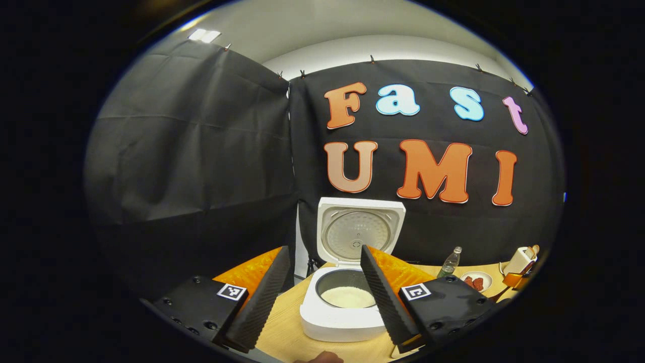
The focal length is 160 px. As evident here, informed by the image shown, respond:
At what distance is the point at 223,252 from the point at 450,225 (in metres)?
1.104

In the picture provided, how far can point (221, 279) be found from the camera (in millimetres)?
72

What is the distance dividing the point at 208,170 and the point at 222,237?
0.346 m

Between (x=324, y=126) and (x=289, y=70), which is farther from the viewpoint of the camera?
(x=289, y=70)

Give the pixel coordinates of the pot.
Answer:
(347,296)

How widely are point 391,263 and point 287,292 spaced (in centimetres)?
59.2

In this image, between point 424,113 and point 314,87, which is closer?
point 424,113

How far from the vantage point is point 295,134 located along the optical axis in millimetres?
1126

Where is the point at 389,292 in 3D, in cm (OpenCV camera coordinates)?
(3.8, 7.1, 6.7)

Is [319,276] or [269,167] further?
[269,167]

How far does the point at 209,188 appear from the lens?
1.806ft

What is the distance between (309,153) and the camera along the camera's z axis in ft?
3.630

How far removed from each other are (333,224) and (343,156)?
1.934ft

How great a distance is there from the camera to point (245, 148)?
0.753m

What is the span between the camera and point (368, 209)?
0.416 meters

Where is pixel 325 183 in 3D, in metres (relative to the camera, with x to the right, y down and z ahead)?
(0.018, -0.006, 1.073)

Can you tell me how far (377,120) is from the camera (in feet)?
2.549

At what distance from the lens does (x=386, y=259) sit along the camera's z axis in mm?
112

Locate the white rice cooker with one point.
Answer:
(347, 317)
